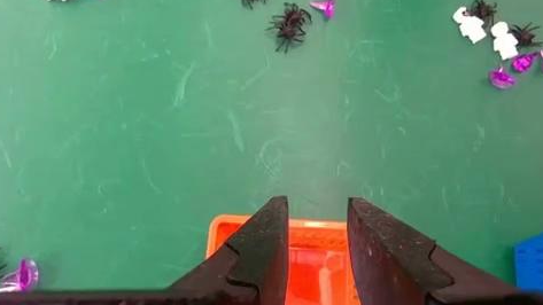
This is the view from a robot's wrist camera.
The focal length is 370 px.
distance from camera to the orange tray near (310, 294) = 26.9 cm
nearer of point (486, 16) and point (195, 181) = point (195, 181)
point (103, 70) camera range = 30.5 cm
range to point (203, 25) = 32.2 cm
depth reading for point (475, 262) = 28.8 cm
